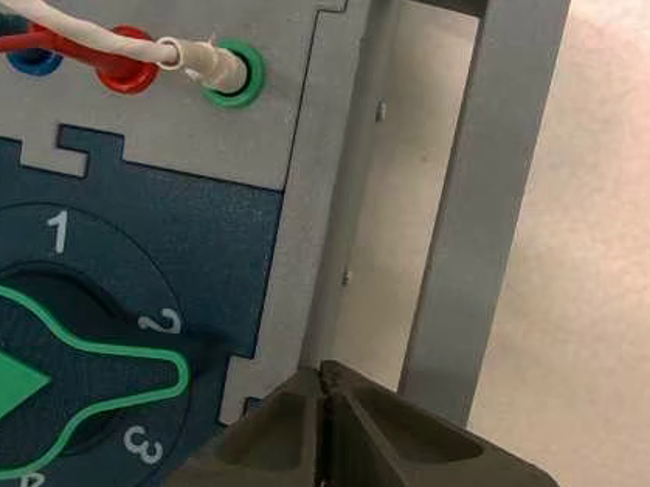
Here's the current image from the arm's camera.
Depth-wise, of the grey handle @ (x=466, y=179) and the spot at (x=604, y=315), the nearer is the grey handle @ (x=466, y=179).
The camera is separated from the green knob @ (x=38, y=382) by 13.3 cm.
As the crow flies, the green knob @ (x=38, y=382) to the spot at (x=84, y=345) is 1.4 cm.
